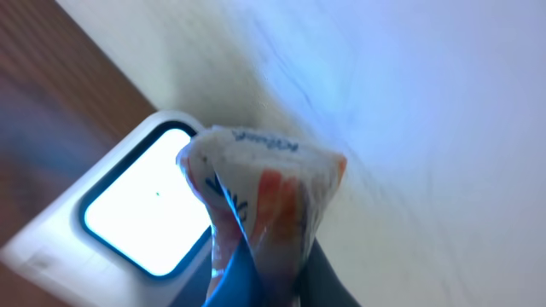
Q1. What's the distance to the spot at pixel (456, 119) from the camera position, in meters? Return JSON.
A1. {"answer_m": 0.162}

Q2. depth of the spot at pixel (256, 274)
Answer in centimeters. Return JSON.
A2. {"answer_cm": 6.9}

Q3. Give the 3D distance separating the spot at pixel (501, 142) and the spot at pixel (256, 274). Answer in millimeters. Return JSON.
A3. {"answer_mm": 169}

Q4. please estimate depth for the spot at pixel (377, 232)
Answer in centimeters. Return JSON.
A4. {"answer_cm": 25.4}

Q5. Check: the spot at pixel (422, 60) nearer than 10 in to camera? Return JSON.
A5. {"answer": true}

